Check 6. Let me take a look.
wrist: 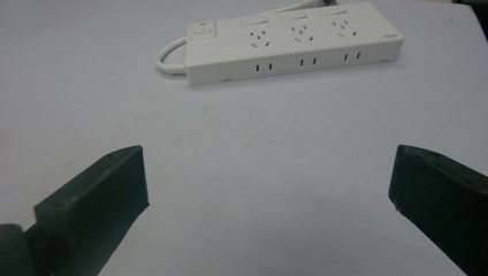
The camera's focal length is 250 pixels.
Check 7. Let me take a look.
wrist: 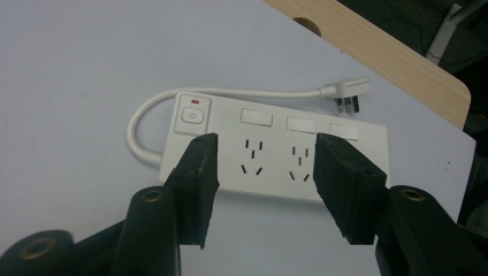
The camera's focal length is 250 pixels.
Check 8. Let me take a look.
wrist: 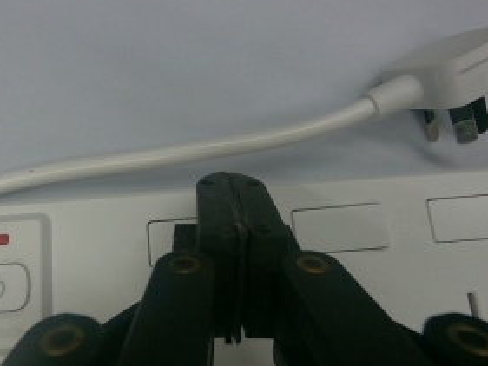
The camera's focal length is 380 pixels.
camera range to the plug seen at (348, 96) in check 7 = 25 cm
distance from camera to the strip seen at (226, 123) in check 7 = 23 cm
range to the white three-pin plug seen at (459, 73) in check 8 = 13 cm
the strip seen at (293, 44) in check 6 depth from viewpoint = 24 cm
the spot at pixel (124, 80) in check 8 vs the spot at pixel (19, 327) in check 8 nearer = the spot at pixel (19, 327) in check 8
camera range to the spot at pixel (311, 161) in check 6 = 18 cm
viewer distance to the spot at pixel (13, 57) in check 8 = 14 cm
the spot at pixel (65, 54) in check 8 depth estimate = 14 cm
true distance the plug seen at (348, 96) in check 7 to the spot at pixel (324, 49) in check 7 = 8 cm
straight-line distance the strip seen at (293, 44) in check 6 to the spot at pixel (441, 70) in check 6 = 14 cm
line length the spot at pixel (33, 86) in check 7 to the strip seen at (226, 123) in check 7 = 19 cm
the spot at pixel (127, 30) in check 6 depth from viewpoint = 35 cm
